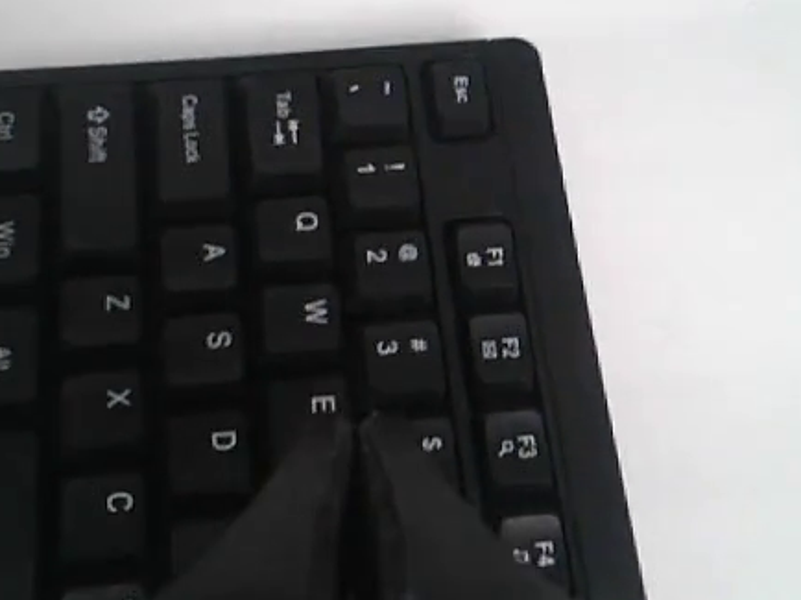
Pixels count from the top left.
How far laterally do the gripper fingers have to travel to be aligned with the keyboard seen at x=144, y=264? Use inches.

Left: 1.6 inches.

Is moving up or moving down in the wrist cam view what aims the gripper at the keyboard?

Up.

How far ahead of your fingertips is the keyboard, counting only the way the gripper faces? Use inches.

2.7 inches.

